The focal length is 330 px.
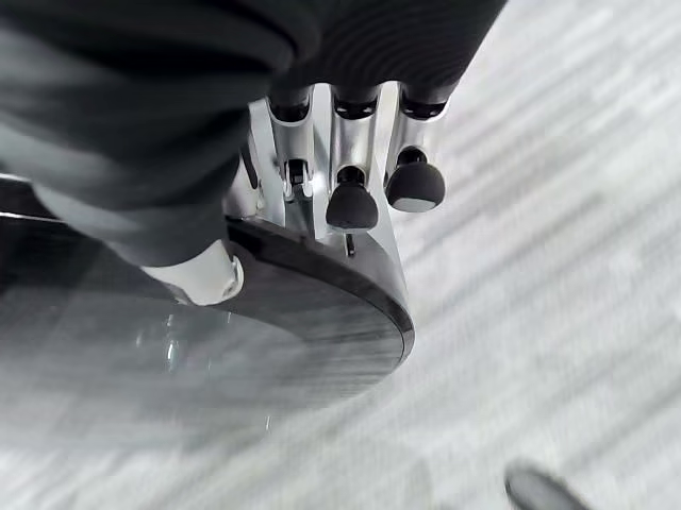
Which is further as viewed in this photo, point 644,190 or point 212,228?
point 644,190

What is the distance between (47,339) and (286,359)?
12.0 centimetres

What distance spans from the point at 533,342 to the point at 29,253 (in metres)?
0.554

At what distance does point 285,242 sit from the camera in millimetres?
115

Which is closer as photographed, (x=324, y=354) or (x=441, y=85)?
(x=441, y=85)

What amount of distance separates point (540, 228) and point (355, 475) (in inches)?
18.73

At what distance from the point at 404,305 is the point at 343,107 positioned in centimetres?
9.6

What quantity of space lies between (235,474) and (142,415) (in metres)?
0.299

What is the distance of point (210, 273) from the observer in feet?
0.306

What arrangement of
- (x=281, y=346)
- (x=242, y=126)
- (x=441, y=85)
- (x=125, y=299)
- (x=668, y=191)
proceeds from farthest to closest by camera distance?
(x=668, y=191) > (x=281, y=346) > (x=125, y=299) > (x=441, y=85) > (x=242, y=126)

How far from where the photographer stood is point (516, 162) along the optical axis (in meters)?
0.614

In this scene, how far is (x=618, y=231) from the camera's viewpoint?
0.510 meters

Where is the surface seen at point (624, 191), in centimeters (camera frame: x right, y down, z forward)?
(47.9, -12.7, 53.3)

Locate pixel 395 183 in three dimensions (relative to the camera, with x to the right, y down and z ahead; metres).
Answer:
(0.026, -0.032, 0.120)

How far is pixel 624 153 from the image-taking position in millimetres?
559

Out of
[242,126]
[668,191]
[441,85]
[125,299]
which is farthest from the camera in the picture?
[668,191]

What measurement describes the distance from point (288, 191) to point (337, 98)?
3.9cm

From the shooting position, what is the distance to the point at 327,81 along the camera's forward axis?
0.258 feet

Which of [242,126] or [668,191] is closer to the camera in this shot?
[242,126]

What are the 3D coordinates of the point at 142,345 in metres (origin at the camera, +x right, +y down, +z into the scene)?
(-0.096, 0.040, 0.179)

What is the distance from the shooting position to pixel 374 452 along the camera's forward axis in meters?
0.480

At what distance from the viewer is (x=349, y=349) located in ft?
0.634

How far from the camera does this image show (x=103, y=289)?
0.130 metres
